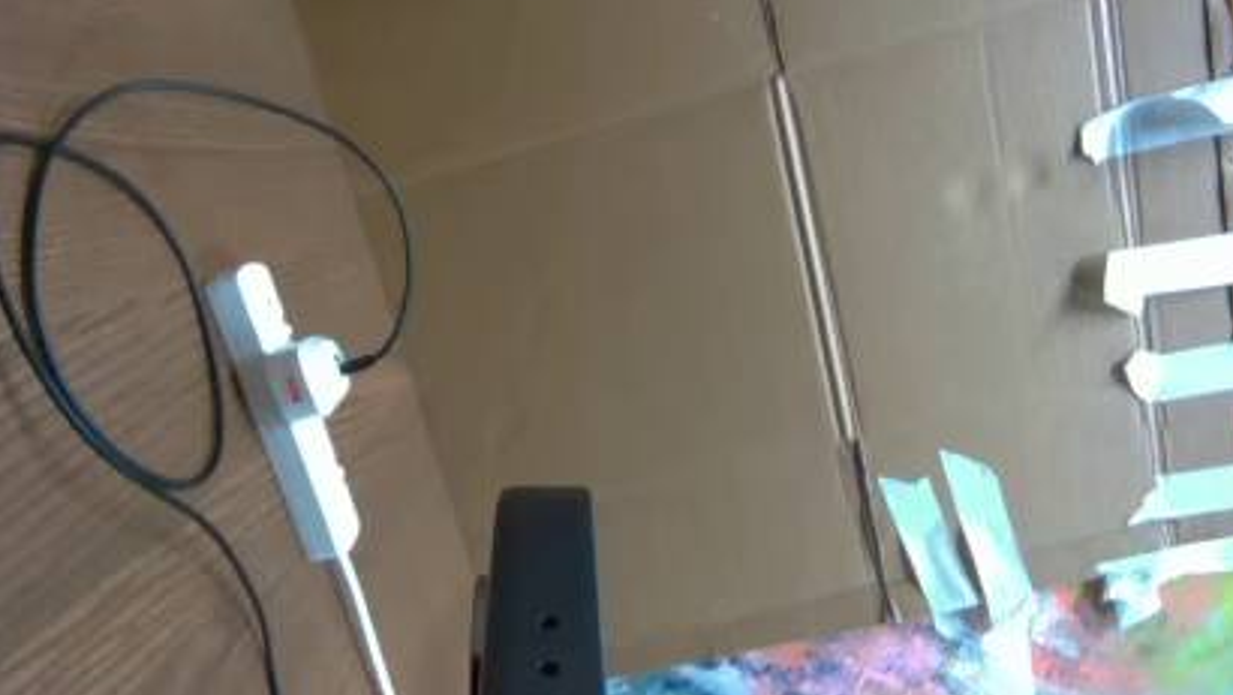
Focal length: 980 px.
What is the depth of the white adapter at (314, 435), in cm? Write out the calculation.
Real span ~ 20.3 cm
Edges: (250, 263), (353, 539)
Apparent span = sqrt((353 - 250)**2 + (539 - 263)**2) = 295 px
Depth = focal length * real span / apparent span = 980 * 20.3 / 295 = 67.4 cm
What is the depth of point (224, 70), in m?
0.741
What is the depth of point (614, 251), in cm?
98.7
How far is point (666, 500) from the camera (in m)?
1.055
